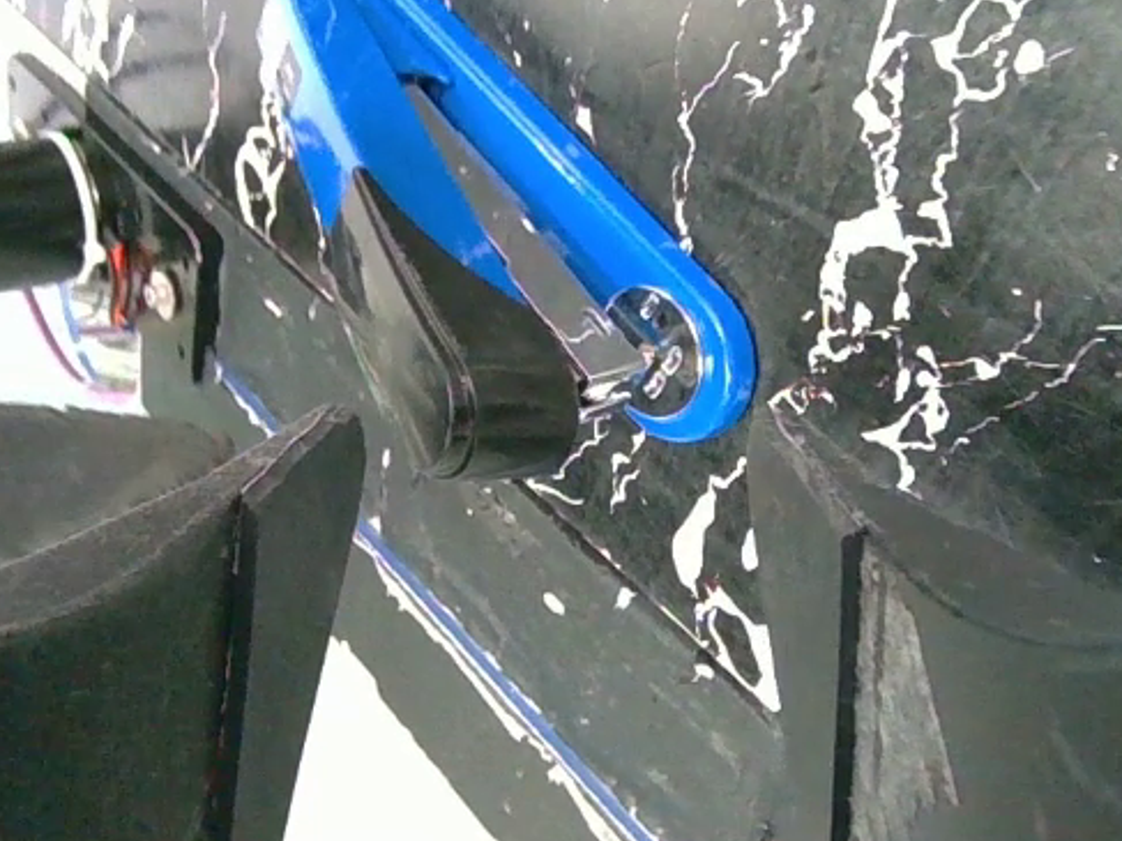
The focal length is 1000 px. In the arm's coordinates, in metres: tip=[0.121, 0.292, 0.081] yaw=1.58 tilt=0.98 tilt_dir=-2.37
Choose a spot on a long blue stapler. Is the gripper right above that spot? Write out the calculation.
Long blue stapler: pixel (535, 312)
Going straight down, the gripper lands at: (802, 344)
Offset right in the picture ≈ -0.034 m
Offset up in the picture ≈ 0.008 m
Picture right, in the arm's axes = (cos(yaw), sin(yaw)) = (cos(1.58), sin(1.58)) = (-0.009, 1.000)
Picture up, in the arm's axes = (-sin(yaw), cos(yaw)) = (-1.000, -0.009)
Move = offset right * picture right + offset up * picture up = -0.034 * (-0.009, 1.000) + 0.008 * (-1.000, -0.009) = (-0.008, -0.034) m
Target = tip + move = (0.121, 0.292) + (-0.008, -0.034) = (0.113, 0.258) m
Length of the move = sqrt((-0.008)^2 + (-0.034)^2) = 0.035 m
Lined up (within 0.02 m)? 0.035 >= 0.02, so no
